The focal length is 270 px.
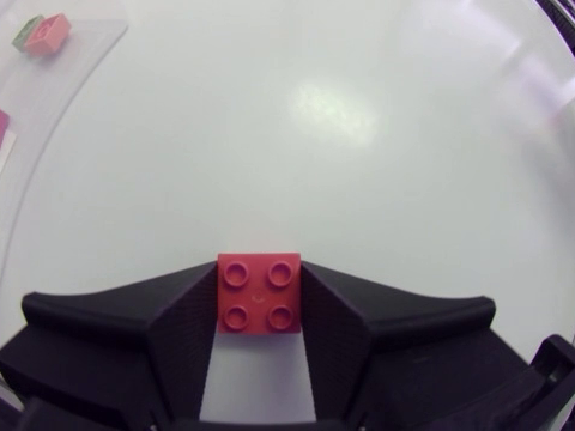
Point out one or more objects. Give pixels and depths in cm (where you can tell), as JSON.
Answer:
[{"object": "red brick", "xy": [260, 293], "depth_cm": 10.1}, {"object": "red-and-green brick", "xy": [42, 34]}]

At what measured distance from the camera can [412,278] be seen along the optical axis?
0.122 m

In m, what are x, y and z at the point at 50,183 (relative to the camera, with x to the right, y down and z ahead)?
(-0.140, -0.016, 0.115)

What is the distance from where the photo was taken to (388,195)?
12.9 cm

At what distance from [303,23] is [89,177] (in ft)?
0.539

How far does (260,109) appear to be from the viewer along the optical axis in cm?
13.2

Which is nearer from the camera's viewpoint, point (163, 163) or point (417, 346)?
point (417, 346)

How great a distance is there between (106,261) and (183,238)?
45mm

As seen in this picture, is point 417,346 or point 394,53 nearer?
point 417,346

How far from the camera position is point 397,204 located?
12.8 centimetres

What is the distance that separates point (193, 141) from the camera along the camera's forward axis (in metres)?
0.126

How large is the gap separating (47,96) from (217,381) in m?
0.215

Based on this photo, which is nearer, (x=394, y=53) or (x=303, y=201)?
(x=303, y=201)

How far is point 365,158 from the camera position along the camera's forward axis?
0.431 ft

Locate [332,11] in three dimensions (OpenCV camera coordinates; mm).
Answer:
(36, -143, 151)

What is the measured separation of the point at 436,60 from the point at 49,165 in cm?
27.0

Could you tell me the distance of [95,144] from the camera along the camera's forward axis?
0.122 metres

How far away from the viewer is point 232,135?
12.8cm
